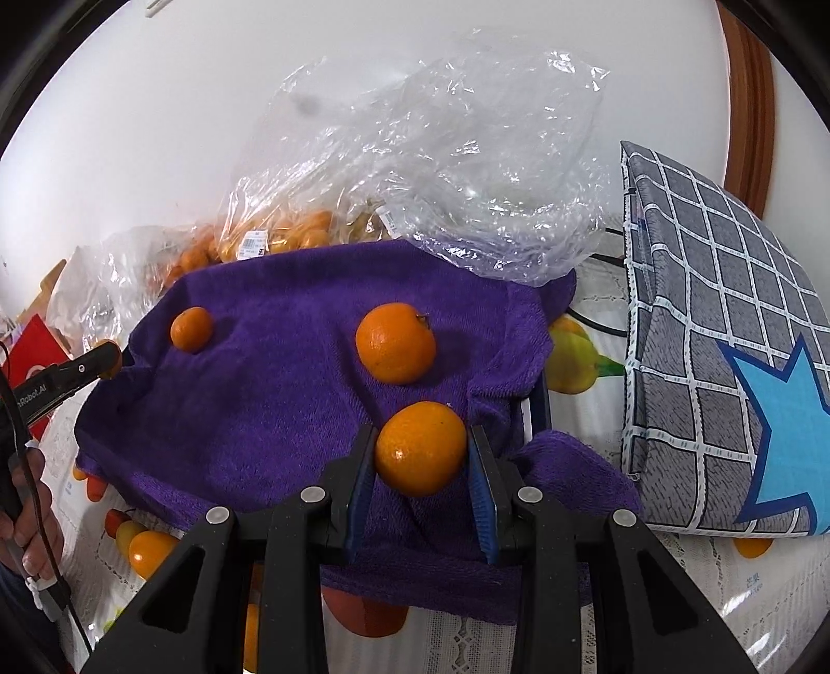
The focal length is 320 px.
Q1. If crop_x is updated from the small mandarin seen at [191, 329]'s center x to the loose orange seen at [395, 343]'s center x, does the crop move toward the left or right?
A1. right

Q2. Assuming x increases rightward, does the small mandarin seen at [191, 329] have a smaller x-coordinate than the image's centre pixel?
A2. yes

